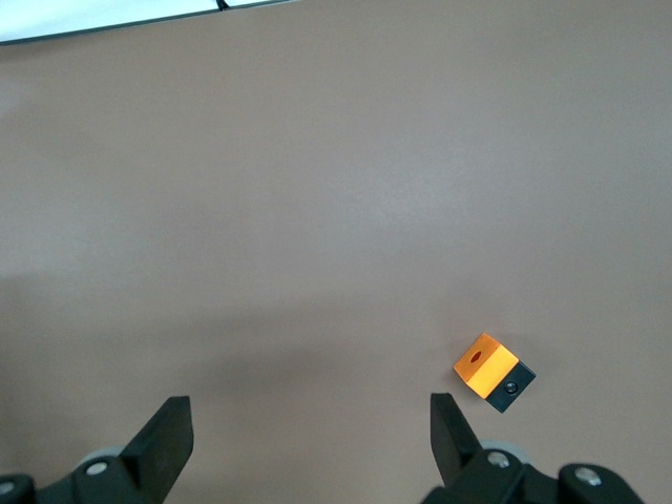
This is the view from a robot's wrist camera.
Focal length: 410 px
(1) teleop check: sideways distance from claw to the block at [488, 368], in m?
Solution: Right by 0.215m
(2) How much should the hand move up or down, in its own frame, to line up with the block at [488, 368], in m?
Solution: Down by 0.136m
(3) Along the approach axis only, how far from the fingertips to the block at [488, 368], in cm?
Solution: About 36.1cm
